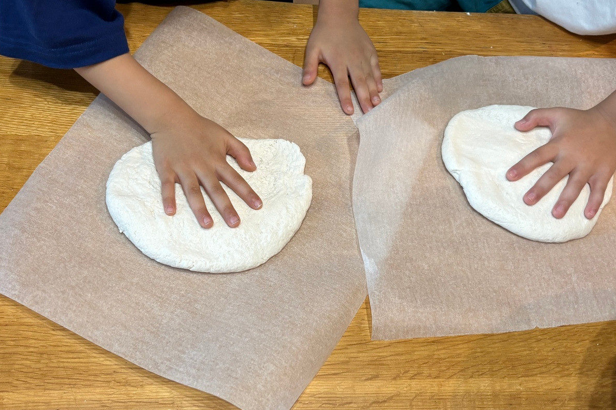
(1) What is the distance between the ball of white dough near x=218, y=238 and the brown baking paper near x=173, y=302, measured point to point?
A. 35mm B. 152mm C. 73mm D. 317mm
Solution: C. 73mm
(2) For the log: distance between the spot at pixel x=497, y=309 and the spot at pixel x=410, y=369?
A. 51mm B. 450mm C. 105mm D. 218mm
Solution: C. 105mm
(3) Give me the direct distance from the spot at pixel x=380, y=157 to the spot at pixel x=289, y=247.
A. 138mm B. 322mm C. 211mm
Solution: A. 138mm
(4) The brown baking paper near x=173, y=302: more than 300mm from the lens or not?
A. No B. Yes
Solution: B. Yes
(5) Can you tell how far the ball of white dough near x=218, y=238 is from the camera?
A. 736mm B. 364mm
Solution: A. 736mm
